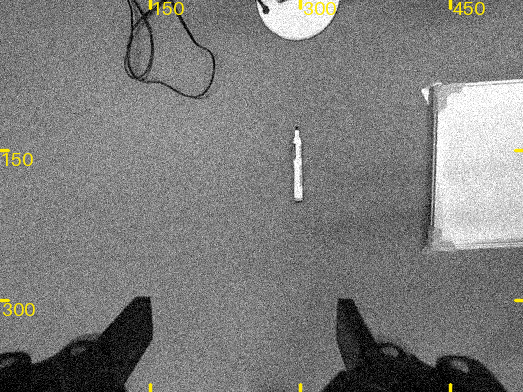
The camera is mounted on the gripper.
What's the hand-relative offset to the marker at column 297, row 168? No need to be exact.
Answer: 0.06 m to the right, then 0.05 m up, then 0.43 m forward
